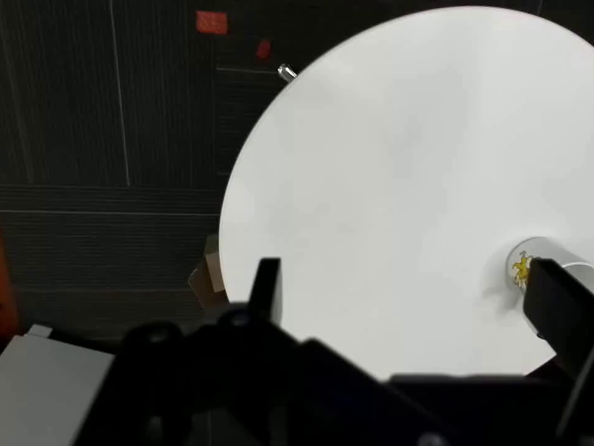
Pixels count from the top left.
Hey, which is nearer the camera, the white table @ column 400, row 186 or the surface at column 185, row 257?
The white table @ column 400, row 186

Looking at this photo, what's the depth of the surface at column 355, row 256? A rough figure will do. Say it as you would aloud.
Sixty-two centimetres

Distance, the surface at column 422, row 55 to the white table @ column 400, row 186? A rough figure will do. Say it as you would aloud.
Sixteen centimetres

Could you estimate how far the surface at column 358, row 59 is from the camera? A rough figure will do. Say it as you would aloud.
Fifty-one centimetres

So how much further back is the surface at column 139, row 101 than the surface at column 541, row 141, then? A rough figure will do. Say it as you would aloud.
Sixty-three centimetres

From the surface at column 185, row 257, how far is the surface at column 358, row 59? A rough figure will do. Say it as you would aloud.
One hundred one centimetres

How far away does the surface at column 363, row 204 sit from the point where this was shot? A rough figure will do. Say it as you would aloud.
Fifty-eight centimetres

